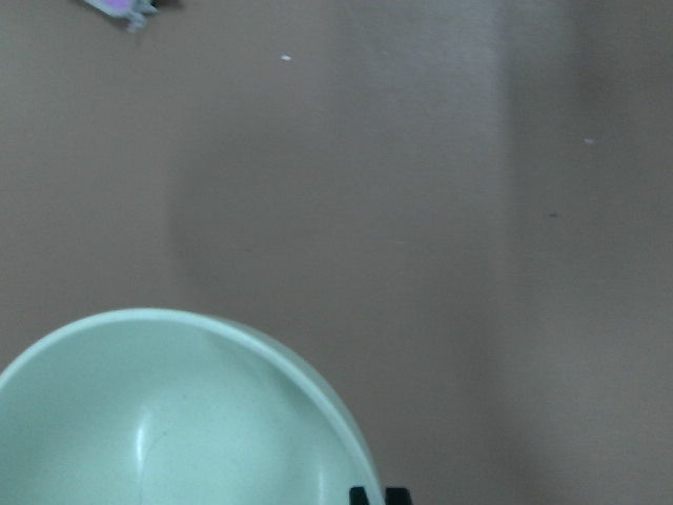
the spot at pixel (517, 412) or the spot at pixel (20, 297) nearer to camera
A. the spot at pixel (517, 412)
B. the spot at pixel (20, 297)
A.
The spot at pixel (77, 294) vs the spot at pixel (473, 119): is the first one farther from the camera?
A. No
B. Yes
B.
Compute the depth of the spot at pixel (229, 132) in camera coordinates.
A. 0.650m
B. 0.218m
C. 0.314m
D. 0.452m
C.
Could you estimate how far the spot at pixel (372, 302) is from the camera?
A. 0.141m
B. 0.295m
C. 0.067m
D. 0.032m
B.
Estimate the true distance between the spot at pixel (229, 132) and the spot at pixel (473, 119).
A. 0.087m
B. 0.152m
B.
Give me the depth of the spot at pixel (118, 122).
A. 0.333m
B. 0.677m
A.
